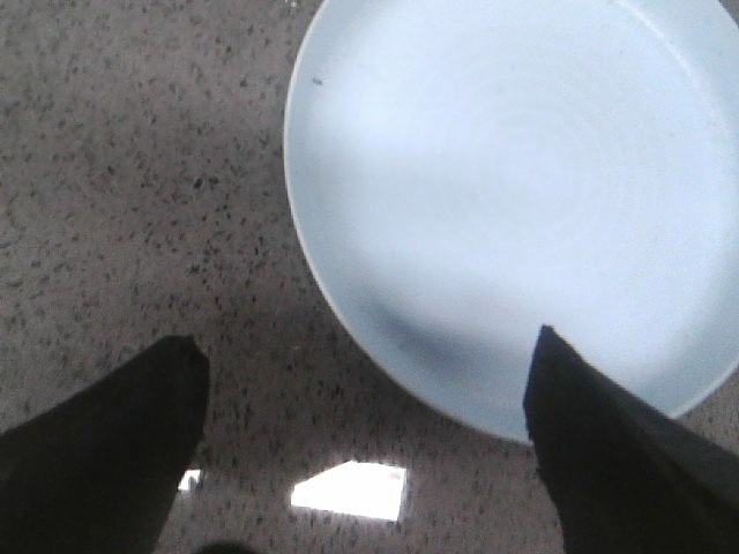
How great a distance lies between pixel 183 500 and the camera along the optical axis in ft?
0.58

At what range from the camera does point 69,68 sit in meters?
0.19

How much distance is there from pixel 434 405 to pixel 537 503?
2.22 inches

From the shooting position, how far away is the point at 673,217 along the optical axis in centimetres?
22.4

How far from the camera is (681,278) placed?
8.68 inches

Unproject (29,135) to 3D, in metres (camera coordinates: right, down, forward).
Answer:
(-0.111, -0.038, 0.186)

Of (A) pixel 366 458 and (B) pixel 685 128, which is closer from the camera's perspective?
(A) pixel 366 458

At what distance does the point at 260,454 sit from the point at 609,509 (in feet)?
0.41

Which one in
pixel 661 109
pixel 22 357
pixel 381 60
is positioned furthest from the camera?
pixel 661 109

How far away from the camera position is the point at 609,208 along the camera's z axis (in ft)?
0.72

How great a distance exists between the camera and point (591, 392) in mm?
89

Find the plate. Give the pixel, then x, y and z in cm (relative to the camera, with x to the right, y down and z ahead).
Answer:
[519, 185], at (5.6, -2.5, 21.4)

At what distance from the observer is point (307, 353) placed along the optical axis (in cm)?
19.1

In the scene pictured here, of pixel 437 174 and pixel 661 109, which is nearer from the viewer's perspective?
pixel 437 174

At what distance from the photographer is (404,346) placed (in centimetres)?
18.9

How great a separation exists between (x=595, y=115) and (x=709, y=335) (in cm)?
9.3

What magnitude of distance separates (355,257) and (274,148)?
0.161ft

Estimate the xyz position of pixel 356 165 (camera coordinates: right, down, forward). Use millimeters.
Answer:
(-5, -31, 202)
